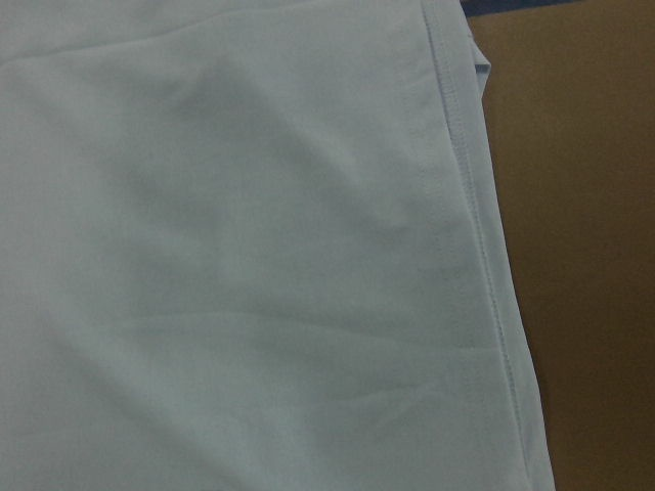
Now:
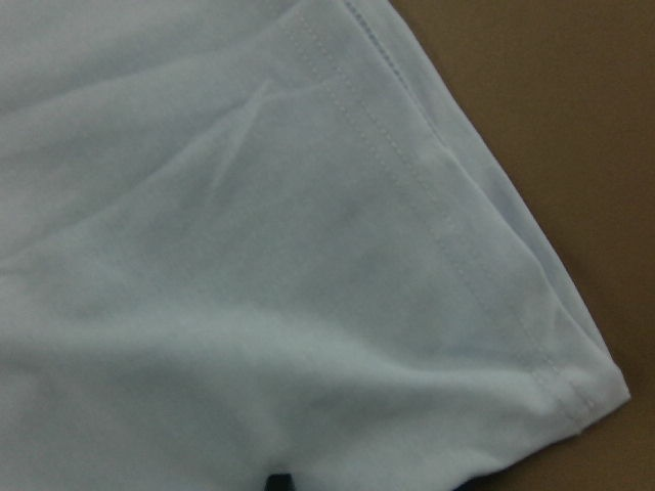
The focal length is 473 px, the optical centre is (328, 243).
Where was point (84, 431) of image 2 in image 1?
out of view
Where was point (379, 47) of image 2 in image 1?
[514, 391]
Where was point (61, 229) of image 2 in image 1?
[280, 408]
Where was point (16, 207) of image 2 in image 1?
[260, 381]
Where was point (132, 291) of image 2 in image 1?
[307, 465]
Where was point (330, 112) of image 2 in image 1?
[467, 416]
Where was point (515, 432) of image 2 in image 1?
out of view
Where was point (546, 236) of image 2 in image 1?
out of view
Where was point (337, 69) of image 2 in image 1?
[482, 392]
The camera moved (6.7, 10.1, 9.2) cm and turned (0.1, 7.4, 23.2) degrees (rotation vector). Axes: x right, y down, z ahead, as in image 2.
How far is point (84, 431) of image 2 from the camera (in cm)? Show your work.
Match in image 1: out of view, so can't triangulate
Depth by eye ≈ 14.9 cm
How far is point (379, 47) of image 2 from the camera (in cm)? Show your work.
Match in image 1: (514, 391)
Lens distortion: small
With the camera's turn undone = (514, 391) rotated by (-0.1, -7.4, -23.2) degrees = (489, 315)
Disparity in y = 315 − 47 = 268 px
Pixels from centre = 315 − 243 = 72 px
Depth = (focal length × move down − pixels from centre × move ahead) / disparity = (473 × 10.1 − 72 × 9.2) / 268 = (4777.3 − 662.4) / 268 = 4114.9 / 268 = 15.4 cm
